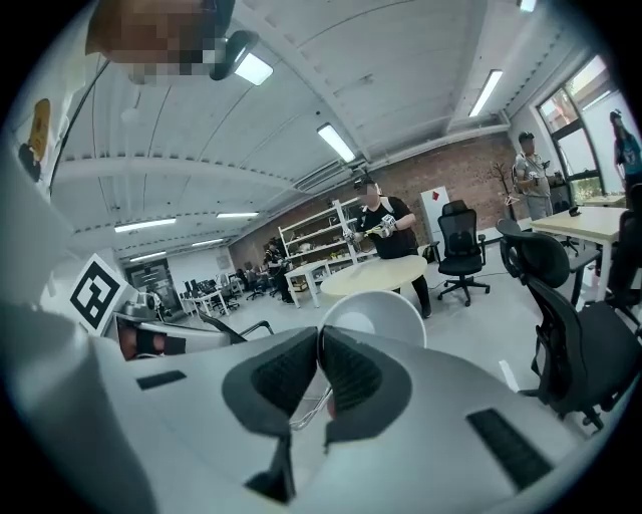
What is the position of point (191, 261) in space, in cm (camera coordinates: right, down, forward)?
(-501.6, 22.8, 479.4)

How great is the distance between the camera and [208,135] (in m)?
1.308

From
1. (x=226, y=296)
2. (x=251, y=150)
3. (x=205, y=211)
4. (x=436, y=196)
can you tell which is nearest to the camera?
(x=251, y=150)

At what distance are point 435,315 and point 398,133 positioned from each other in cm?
325.9

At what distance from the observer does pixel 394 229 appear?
1224 mm

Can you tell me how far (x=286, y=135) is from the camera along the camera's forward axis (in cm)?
189.4

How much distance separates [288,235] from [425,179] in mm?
4021

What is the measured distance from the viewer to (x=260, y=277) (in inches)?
203.96

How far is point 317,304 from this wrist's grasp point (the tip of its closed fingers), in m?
2.741

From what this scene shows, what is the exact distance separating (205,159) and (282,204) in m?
3.113

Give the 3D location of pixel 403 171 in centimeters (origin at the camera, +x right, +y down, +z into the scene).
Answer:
(199.8, -204.7, 313.6)

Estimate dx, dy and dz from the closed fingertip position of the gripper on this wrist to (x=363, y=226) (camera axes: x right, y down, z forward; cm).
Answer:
(47.6, -37.7, 152.4)

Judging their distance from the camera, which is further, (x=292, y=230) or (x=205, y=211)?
(x=292, y=230)

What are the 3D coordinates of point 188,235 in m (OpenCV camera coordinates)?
(-4.661, -0.707, 4.285)

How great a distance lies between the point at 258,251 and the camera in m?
5.788

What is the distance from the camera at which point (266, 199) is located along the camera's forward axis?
4.059 meters

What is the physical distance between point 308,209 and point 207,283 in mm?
3540

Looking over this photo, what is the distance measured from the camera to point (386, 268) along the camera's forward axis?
1277 millimetres

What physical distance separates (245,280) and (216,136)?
4.519 meters

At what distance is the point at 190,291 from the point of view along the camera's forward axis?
12.218 ft

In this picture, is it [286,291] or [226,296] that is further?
[226,296]

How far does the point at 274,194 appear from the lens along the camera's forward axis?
12.869 feet

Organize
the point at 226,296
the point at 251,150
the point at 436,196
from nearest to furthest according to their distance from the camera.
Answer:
the point at 251,150 → the point at 436,196 → the point at 226,296

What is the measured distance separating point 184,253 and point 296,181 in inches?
198.85

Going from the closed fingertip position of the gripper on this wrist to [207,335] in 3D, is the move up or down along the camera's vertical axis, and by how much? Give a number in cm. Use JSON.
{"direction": "down", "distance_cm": 3.7}

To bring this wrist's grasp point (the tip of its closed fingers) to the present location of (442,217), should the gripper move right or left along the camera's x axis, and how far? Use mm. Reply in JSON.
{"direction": "right", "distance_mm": 1648}

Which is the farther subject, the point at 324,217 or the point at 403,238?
the point at 324,217
